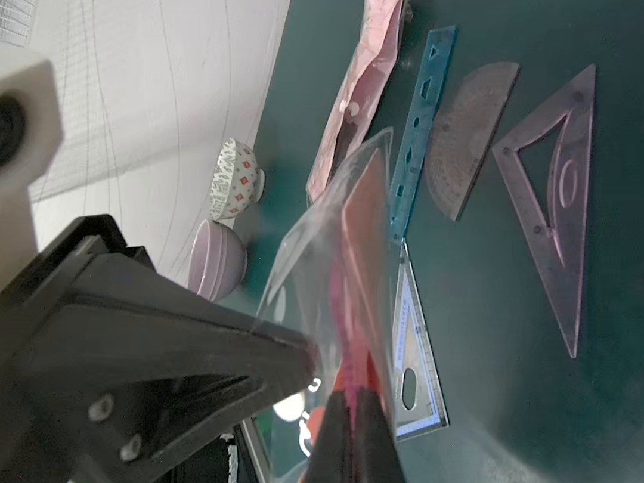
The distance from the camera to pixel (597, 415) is 17.6 cm.
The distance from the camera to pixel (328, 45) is 46.6 cm.
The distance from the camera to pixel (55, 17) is 53.9 cm.
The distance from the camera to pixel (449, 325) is 25.2 cm.
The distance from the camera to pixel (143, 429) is 14.3 cm.
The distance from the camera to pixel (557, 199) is 19.9 cm.
